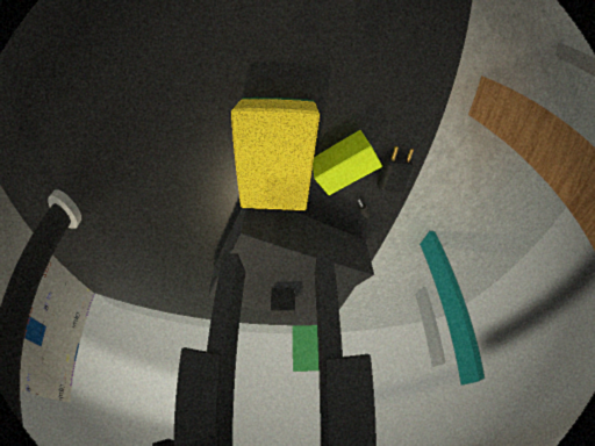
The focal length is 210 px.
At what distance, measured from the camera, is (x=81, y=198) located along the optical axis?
0.757 ft

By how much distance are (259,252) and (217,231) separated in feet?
0.340

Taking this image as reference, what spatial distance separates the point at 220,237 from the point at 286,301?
0.136 meters

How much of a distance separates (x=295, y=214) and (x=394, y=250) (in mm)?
1861

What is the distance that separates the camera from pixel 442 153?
3.612 feet

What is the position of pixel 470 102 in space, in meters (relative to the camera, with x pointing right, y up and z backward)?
(1.019, 0.710, -0.817)

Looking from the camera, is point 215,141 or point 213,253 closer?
point 215,141

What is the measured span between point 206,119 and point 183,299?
51.1 cm

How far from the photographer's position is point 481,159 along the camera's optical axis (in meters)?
1.093

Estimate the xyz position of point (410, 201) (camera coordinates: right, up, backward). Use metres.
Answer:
(0.834, 0.158, -1.409)

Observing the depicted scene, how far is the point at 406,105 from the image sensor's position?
0.543ft

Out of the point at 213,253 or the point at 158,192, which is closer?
the point at 158,192

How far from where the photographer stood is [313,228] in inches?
10.55

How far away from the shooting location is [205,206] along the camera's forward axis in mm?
260

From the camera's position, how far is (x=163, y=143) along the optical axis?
0.620ft

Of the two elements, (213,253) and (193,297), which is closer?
(213,253)

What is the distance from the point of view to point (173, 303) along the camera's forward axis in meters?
0.546
